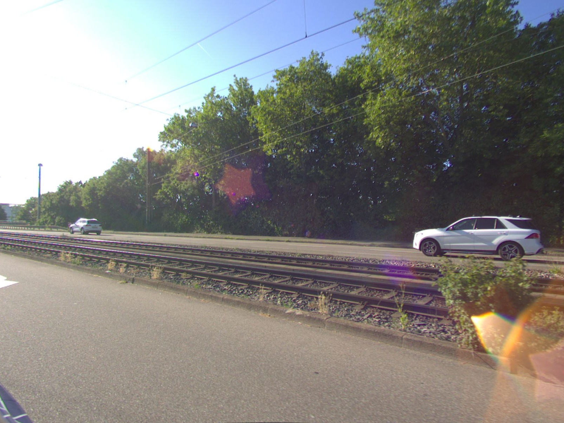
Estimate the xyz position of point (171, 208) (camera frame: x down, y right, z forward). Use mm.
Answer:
(-425, -14113, 44327)

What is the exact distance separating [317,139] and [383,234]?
9.59 m

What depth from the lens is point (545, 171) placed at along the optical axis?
68.8 ft

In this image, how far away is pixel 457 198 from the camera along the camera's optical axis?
25.0 meters

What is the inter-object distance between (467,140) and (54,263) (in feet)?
75.5

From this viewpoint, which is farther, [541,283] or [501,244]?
[501,244]

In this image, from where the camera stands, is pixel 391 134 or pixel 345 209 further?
pixel 345 209

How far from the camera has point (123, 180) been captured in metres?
51.1

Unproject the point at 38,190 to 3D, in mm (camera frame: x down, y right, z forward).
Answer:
(-4053, -48114, 67877)

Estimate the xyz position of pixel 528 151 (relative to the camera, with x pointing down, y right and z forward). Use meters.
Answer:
(-3.29, 13.94, 20.40)

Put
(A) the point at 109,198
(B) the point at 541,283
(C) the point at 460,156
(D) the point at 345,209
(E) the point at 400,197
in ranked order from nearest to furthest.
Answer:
1. (B) the point at 541,283
2. (C) the point at 460,156
3. (E) the point at 400,197
4. (D) the point at 345,209
5. (A) the point at 109,198

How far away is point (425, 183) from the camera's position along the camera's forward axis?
2428cm

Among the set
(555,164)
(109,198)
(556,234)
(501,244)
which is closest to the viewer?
(556,234)

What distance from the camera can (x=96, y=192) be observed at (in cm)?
5401

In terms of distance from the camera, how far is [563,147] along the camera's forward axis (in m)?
18.8

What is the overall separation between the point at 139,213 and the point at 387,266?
137 feet

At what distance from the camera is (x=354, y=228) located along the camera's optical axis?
28.3 meters

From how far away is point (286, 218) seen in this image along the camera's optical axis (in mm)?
34254

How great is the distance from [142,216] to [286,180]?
1039 inches

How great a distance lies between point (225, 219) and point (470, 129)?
23.9 meters

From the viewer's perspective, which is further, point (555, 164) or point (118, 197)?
point (118, 197)

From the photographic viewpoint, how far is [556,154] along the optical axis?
1978 cm

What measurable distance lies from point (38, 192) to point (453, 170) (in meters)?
74.3
